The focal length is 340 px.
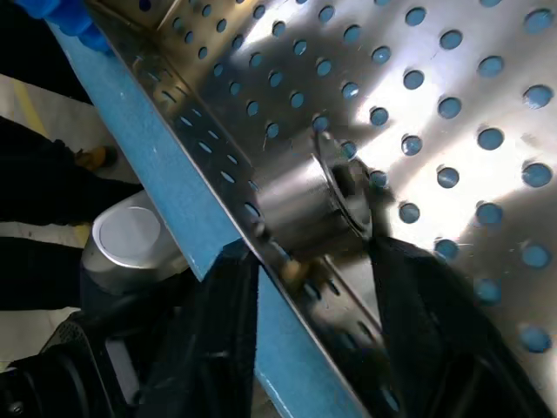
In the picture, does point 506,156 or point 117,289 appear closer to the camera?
point 506,156

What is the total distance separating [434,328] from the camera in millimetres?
61

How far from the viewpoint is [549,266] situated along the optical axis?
91 millimetres

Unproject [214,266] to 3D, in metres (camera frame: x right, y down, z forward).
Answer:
(-0.014, 0.014, 0.081)

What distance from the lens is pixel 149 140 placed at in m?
0.187

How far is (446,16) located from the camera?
108mm

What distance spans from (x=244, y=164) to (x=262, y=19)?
0.069m

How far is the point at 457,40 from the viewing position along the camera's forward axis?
10.6cm

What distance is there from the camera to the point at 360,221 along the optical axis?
92mm

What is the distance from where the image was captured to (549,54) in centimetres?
9.4

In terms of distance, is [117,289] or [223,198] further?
[117,289]

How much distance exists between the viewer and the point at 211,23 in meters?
0.165

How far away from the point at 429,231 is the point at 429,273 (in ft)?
0.124

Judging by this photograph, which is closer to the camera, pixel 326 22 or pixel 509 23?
pixel 509 23

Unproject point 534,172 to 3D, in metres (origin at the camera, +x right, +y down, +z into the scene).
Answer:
(0.073, -0.011, 0.094)

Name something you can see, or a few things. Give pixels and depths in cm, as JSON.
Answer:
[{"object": "metal roller", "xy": [310, 204], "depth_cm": 8.6}]

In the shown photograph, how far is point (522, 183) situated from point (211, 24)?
14.9 centimetres

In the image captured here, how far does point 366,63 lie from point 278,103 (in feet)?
0.125
